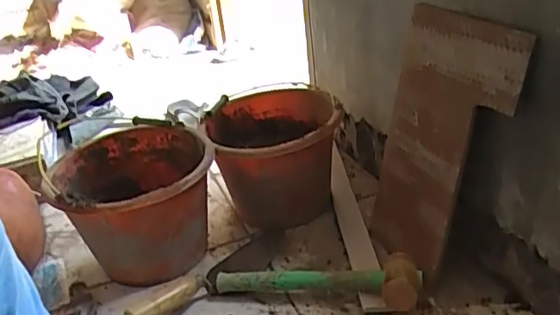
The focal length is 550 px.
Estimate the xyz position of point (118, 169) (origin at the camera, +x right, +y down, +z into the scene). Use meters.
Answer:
(-0.318, 0.023, 1.073)

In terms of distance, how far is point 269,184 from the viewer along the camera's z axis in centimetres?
99.4

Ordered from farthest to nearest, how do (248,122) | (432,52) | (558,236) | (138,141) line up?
(248,122) → (138,141) → (432,52) → (558,236)

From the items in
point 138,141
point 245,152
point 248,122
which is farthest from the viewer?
point 248,122

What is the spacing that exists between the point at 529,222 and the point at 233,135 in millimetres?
686

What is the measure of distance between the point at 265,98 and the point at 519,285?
0.628 metres

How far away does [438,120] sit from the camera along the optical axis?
800mm

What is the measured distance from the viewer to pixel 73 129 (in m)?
1.590

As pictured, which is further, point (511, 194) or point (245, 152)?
point (245, 152)

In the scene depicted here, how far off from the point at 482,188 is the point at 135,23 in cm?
207.8

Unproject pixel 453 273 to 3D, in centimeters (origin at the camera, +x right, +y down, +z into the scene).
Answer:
(28.0, 18.7, 87.8)

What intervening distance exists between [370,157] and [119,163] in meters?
0.530

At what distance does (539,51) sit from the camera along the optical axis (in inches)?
24.45

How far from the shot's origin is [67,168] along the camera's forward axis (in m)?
1.002

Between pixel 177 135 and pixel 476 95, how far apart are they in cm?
55.5

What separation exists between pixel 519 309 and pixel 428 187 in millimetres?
213

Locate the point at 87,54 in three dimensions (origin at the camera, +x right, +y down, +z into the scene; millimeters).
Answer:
(-882, -471, 2497)

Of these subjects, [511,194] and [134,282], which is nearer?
[511,194]

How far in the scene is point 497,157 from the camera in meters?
0.729

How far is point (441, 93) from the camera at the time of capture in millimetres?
778

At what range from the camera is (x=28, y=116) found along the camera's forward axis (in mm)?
1493

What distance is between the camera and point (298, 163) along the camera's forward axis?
3.117 feet

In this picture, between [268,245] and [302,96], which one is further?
[302,96]
